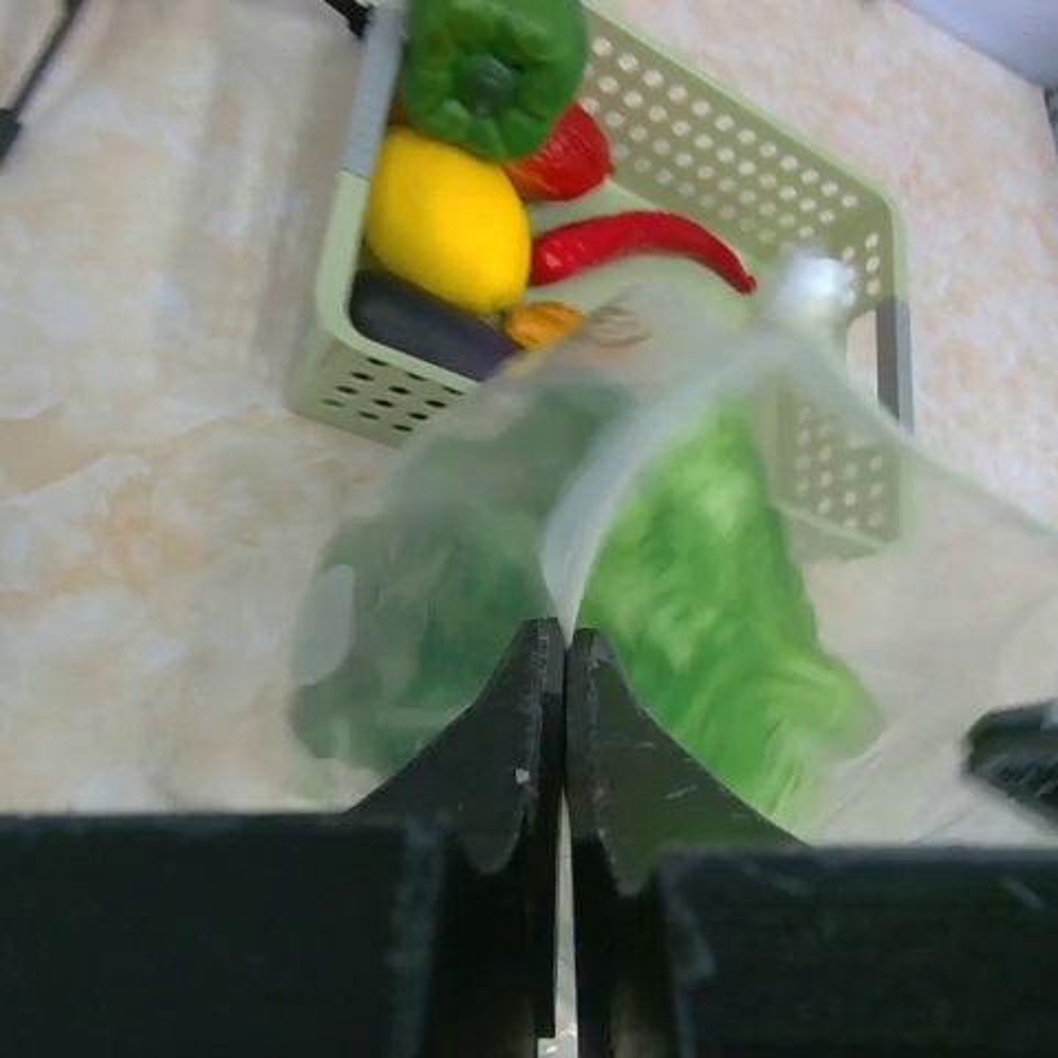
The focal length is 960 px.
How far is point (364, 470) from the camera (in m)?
0.396
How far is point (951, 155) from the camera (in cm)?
73.9
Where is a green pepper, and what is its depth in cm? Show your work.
Pixel: (490, 49)
Endpoints: (402, 80), (580, 80)
Apparent span = 580 - 402 = 178 px
Actual span ≈ 6.7 cm
Depth = focal length × actual span / apparent span = 960 × 6.7 / 178 = 36.1 cm
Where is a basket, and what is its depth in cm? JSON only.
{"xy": [719, 166], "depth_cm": 49.8}
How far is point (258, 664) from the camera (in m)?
0.353
